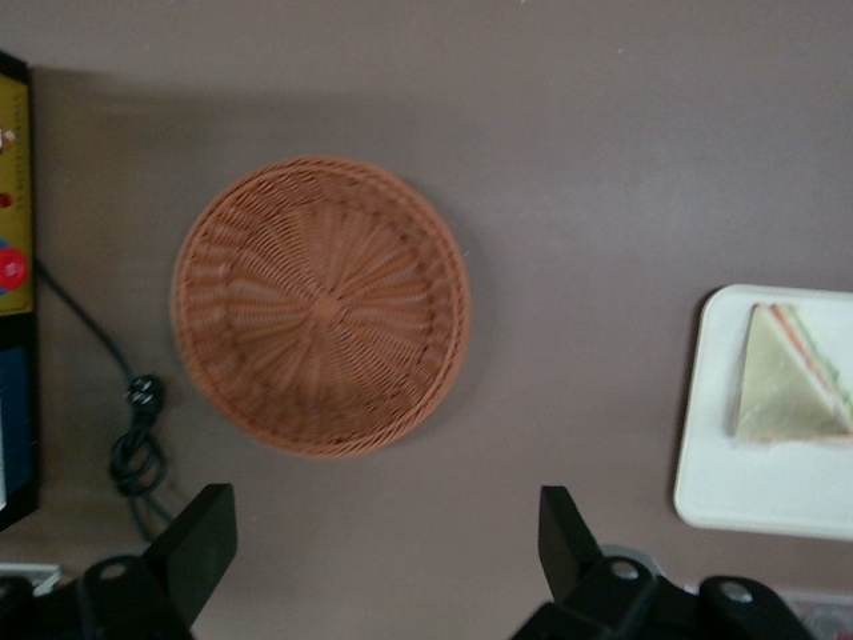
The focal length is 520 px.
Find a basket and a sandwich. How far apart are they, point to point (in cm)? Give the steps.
Basket: pixel (321, 299), depth: about 54.4 cm
Sandwich: pixel (795, 399), depth: about 54.7 cm
Offset across the image: about 51.3 cm
Depth offset = 54.7 - 54.4 = 0.3 cm
Straight-line distance = sqrt(offset across the image^2 + depth offset^2) = sqrt(51.3^2 + 0.3^2) = 51.3 cm
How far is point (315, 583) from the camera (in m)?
0.60
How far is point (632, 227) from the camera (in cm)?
53.3
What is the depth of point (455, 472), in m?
0.57
